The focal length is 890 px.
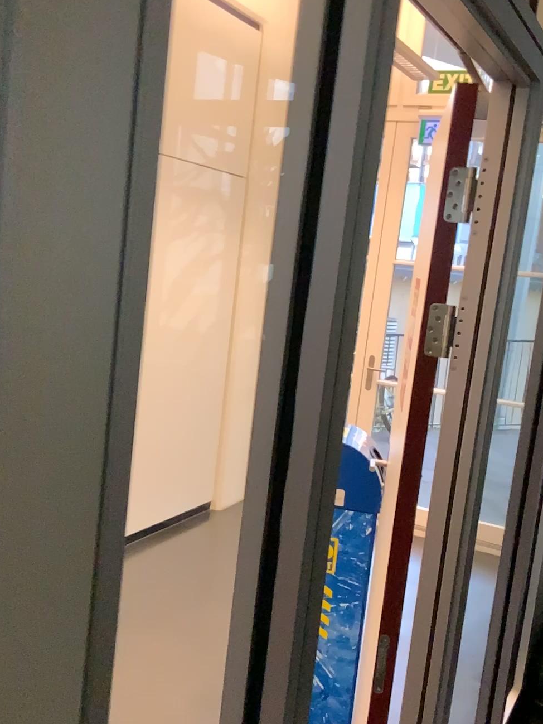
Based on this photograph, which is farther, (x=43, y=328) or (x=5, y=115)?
(x=43, y=328)

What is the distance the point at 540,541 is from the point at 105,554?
275 centimetres

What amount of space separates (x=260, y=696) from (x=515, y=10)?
131 centimetres

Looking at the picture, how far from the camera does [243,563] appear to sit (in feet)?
3.70

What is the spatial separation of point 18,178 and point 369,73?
1.99 ft

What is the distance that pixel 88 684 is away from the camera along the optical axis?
678 millimetres

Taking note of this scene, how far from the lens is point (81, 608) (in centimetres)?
65

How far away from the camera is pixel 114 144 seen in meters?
0.61

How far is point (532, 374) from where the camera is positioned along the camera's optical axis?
3.02 metres

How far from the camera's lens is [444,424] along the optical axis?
202 centimetres

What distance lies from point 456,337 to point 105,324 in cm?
146

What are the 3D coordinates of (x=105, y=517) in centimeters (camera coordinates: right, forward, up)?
(-13, 67, -12)

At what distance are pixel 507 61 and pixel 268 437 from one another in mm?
1014

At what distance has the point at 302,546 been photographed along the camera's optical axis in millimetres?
1088

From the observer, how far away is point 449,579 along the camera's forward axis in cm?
203

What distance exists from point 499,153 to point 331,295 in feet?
3.35

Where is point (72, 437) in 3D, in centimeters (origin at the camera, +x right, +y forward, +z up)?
(-14, 61, -5)

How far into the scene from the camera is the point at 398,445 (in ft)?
6.86

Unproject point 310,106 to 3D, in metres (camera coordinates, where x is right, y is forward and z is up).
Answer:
(0.05, 1.05, 0.30)
